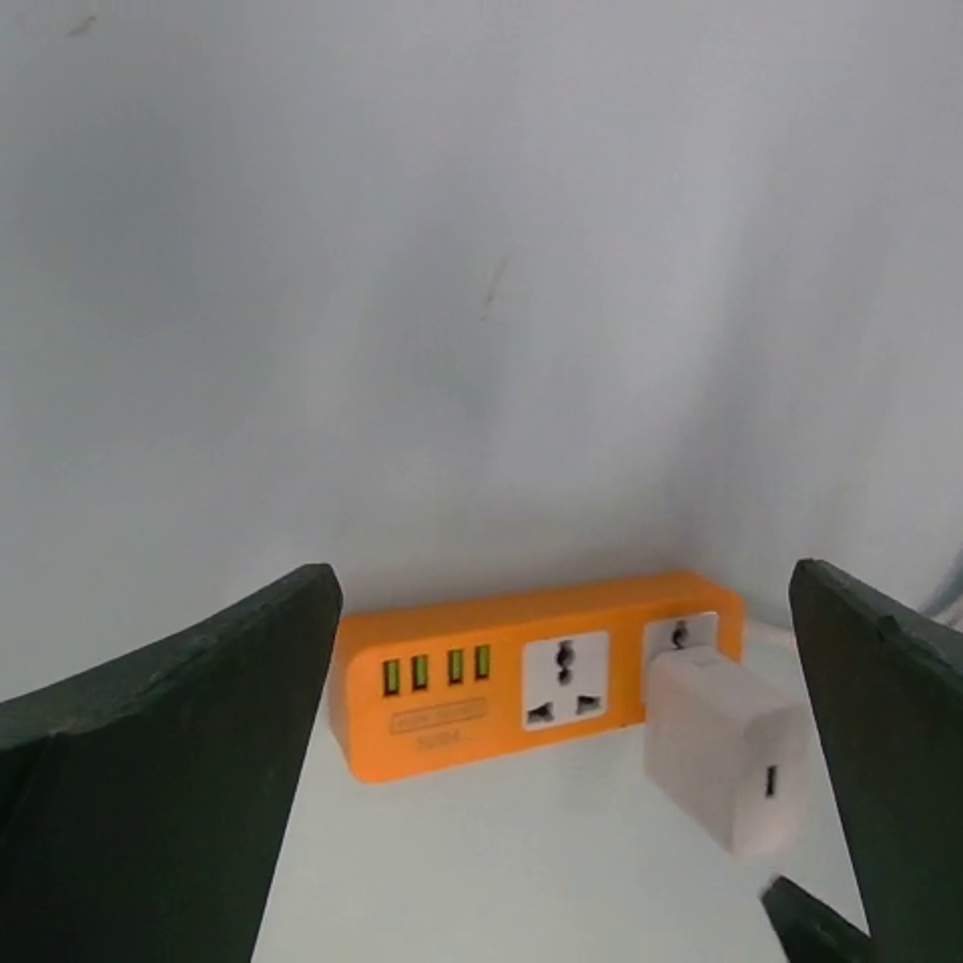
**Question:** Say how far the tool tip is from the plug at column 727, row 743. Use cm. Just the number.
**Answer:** 14.2

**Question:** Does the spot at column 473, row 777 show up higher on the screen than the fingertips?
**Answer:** no

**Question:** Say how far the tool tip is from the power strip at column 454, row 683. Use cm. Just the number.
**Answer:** 12.9

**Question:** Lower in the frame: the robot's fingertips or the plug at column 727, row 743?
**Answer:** the plug at column 727, row 743

